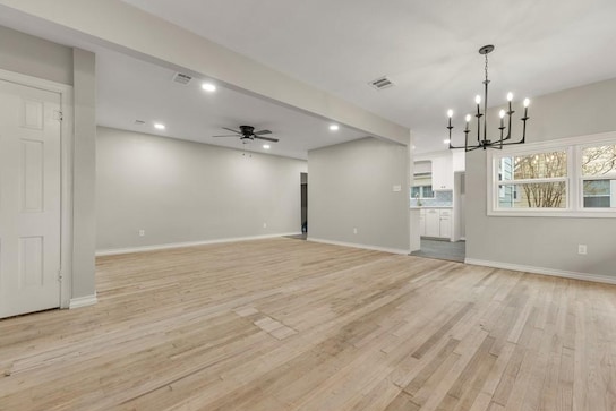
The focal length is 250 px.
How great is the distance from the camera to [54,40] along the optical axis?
8.70 ft

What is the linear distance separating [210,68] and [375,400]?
316cm

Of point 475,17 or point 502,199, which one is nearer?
point 475,17

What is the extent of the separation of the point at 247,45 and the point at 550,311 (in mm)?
4172

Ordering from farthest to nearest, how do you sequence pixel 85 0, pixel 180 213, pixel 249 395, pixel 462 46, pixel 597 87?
pixel 180 213, pixel 597 87, pixel 462 46, pixel 85 0, pixel 249 395

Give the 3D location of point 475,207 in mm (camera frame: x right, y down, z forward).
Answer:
(3045, 41, 4323)

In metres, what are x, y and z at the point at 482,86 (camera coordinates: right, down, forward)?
(2.51, -1.70, 3.39)

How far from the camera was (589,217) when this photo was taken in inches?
129

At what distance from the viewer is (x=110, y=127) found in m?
5.73

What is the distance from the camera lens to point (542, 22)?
2.17 m

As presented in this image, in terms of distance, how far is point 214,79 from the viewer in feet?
9.06

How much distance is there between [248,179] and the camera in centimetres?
788

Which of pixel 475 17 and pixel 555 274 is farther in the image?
pixel 555 274

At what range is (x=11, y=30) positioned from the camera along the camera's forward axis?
8.22 ft

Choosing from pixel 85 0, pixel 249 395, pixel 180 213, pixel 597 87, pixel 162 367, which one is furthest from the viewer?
pixel 180 213

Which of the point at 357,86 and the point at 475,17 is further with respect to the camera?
the point at 357,86

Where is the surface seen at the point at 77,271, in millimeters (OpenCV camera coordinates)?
(-2337, 672, 2762)

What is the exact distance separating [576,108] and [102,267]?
7.83 meters

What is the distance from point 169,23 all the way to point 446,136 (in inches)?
227

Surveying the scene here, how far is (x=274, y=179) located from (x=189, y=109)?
4.11 m

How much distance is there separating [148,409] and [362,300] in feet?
6.53

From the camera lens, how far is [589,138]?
328 centimetres

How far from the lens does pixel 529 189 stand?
12.8 ft
